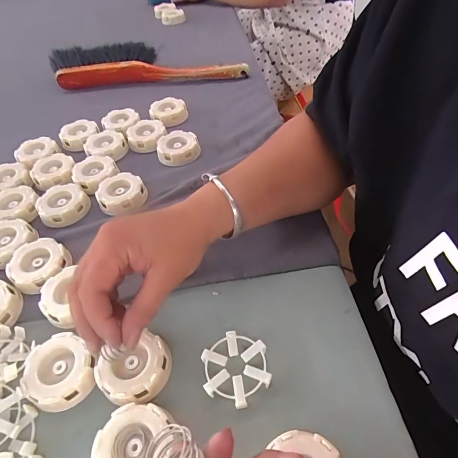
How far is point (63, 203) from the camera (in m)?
0.426
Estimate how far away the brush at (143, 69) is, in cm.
67.1
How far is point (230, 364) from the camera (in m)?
0.281
